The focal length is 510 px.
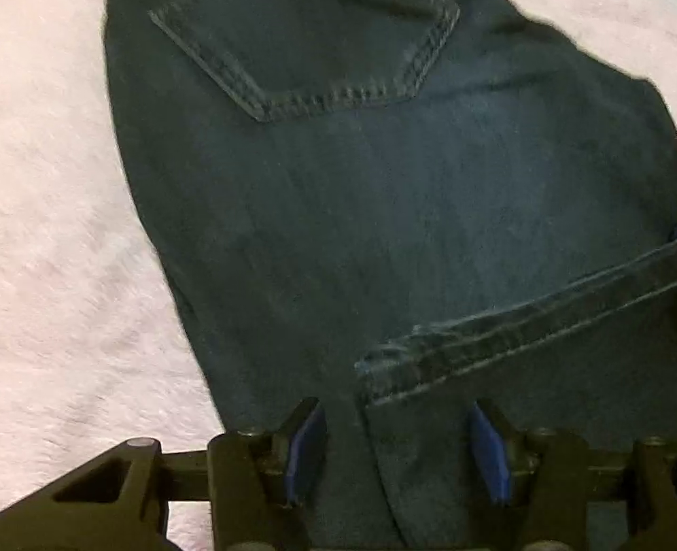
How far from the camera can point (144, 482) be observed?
0.271ft

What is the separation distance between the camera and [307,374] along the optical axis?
0.17 metres

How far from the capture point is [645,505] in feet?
0.22

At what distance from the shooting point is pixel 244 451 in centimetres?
9.7

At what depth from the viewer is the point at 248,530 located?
7.1cm

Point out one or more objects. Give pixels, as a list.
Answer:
- leg hem (522, 332)
- pink blanket (7, 263)

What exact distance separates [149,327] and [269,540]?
0.14 meters

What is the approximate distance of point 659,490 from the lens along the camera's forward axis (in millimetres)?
66

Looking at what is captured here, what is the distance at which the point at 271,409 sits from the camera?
0.16 m

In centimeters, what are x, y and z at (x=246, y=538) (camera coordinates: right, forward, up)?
(-1.5, 6.9, -3.9)

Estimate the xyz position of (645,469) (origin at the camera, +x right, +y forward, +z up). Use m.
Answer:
(0.054, 0.073, -0.034)

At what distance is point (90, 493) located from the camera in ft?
0.27
